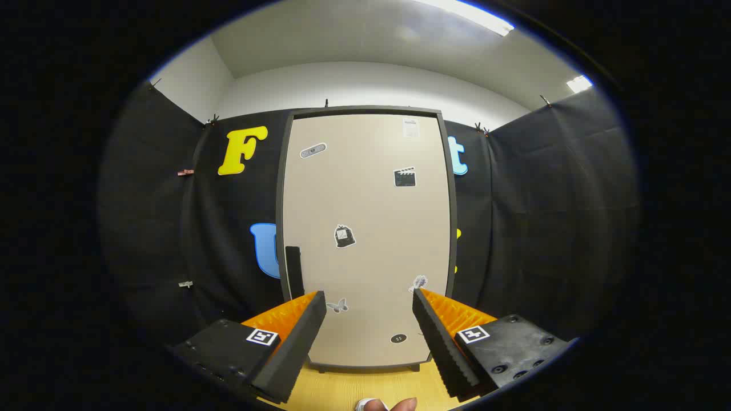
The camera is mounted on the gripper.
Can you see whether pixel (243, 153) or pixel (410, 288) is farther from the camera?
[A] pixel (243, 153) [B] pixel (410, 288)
A

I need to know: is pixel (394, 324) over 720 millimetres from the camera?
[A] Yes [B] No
B

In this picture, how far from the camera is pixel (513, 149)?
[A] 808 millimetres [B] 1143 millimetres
A

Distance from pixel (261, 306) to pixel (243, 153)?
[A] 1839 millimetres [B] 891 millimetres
B

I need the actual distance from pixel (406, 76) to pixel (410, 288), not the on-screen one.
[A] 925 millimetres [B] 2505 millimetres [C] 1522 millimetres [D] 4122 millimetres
C

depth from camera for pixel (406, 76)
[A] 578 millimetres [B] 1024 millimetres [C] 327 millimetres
B

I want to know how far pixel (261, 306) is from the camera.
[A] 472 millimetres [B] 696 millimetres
B

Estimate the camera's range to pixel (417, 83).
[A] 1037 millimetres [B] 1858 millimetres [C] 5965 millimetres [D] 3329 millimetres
A

